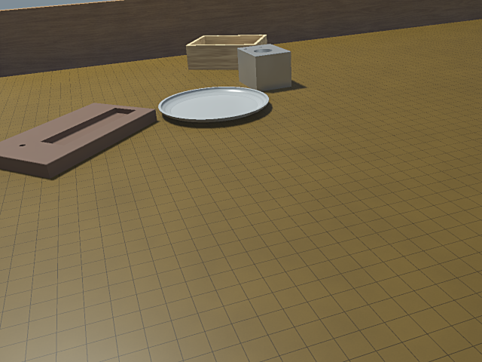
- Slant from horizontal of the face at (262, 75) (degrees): 90
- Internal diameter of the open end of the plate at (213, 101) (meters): 0.147
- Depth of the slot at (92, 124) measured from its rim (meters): 0.007
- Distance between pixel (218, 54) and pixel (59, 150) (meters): 0.440
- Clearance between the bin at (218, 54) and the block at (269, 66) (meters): 0.061
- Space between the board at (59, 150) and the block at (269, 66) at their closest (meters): 0.177
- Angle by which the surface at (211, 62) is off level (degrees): 90
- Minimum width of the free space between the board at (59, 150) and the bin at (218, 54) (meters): 0.270
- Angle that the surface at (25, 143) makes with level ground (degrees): 2
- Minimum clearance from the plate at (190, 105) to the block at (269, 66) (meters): 0.022
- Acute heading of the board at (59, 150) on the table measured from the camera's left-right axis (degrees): 64
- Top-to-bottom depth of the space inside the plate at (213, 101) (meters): 0.008
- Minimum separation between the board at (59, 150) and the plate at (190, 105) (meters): 0.007
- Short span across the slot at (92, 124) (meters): 0.036
